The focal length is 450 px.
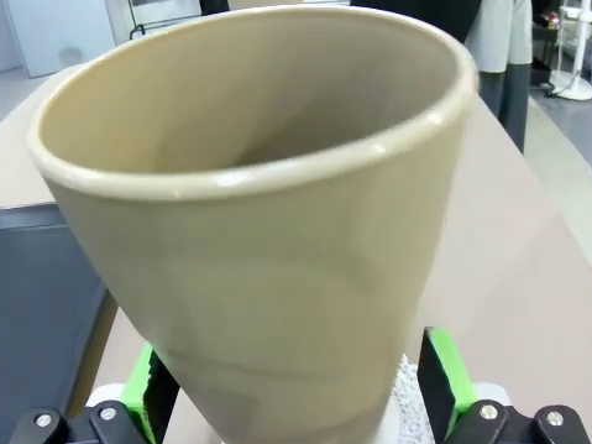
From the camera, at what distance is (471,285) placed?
9.19 inches

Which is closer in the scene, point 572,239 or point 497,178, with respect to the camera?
point 572,239

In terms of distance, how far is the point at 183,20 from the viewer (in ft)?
11.771

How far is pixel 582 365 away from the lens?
0.183 metres

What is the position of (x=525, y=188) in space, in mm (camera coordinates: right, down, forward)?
(165, -23, 292)

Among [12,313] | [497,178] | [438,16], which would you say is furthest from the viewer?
[438,16]

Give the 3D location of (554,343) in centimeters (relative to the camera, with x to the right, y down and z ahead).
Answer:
(13.2, 6.2, 19.6)

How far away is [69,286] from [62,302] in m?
0.014

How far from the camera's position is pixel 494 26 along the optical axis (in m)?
1.248

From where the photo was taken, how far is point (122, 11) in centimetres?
340.4

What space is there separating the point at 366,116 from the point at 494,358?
15.2 centimetres

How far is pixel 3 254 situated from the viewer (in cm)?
28.9

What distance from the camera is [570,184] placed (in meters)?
1.650

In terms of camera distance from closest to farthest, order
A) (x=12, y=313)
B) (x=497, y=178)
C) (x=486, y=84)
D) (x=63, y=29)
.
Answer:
1. (x=12, y=313)
2. (x=497, y=178)
3. (x=486, y=84)
4. (x=63, y=29)

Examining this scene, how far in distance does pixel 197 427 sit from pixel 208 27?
165 millimetres

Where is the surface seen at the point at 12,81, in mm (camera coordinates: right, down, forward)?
(-2826, -1396, 3684)

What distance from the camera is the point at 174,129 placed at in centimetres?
10.8

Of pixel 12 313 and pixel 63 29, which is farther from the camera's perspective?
pixel 63 29

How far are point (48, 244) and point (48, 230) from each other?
0.017m

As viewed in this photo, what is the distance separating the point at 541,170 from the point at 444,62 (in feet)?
6.492

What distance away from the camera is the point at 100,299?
0.781 feet

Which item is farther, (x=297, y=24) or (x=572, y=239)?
(x=572, y=239)

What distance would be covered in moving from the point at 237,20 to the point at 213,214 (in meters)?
0.070
